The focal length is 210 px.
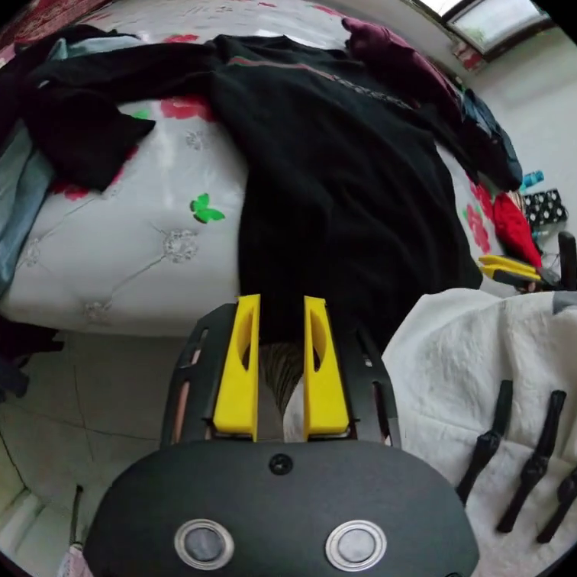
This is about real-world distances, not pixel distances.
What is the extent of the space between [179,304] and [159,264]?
43mm

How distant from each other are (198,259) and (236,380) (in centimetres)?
14.8

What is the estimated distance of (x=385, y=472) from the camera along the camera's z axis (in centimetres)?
4.1

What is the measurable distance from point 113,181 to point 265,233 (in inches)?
7.29

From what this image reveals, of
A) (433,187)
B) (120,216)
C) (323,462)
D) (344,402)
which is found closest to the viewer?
(323,462)

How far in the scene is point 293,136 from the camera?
0.751 feet

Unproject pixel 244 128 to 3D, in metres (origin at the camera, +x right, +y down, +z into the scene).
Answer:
(-0.049, -0.183, 0.205)

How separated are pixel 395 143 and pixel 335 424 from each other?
0.421 meters

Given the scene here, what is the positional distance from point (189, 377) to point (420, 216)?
1.092ft

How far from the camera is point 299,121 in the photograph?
24.0 centimetres

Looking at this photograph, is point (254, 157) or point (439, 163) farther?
point (439, 163)

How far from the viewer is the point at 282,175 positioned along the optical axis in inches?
8.17

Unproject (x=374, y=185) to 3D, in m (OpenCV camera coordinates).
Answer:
(0.112, -0.136, 0.252)

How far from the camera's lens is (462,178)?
43.1cm

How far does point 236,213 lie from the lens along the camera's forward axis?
0.208 m

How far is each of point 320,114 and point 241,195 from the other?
0.625ft

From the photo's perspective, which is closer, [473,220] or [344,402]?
[344,402]

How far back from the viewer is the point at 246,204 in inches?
8.33

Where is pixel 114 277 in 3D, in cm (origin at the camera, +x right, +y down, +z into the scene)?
(-16.6, -1.2, 16.5)

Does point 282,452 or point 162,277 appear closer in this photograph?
point 282,452

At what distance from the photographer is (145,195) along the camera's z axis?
0.600ft

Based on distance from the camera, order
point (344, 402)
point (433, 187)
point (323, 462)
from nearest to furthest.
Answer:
point (323, 462) → point (344, 402) → point (433, 187)

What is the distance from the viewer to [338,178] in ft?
0.772
